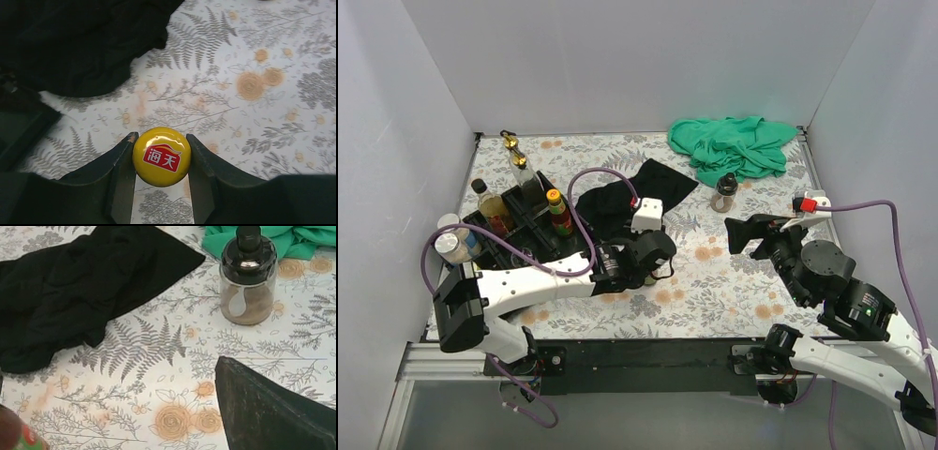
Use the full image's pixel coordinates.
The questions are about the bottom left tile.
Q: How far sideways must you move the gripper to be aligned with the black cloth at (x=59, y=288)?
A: Just about 7cm left.
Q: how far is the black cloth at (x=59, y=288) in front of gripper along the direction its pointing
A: The black cloth at (x=59, y=288): 29cm.
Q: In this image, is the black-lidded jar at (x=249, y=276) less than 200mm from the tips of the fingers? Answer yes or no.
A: no
